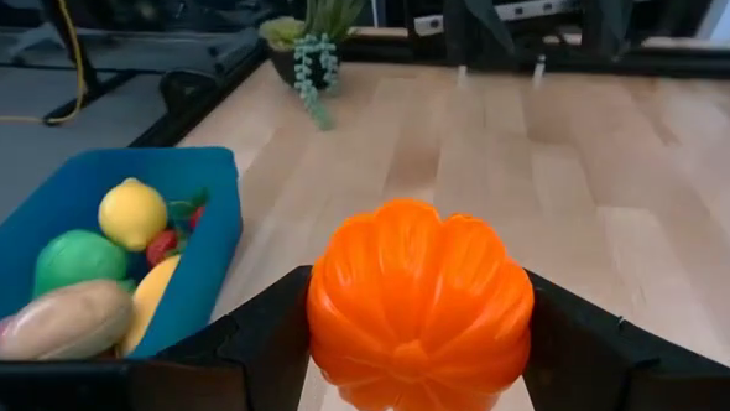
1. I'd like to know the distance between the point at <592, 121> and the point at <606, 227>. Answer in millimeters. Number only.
187
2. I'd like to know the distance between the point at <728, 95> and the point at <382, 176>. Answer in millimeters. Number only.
473
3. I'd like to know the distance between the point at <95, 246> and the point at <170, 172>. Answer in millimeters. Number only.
80
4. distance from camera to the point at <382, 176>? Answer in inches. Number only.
15.3
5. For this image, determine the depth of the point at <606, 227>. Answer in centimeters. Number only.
32.2
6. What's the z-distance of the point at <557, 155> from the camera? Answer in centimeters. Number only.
40.6
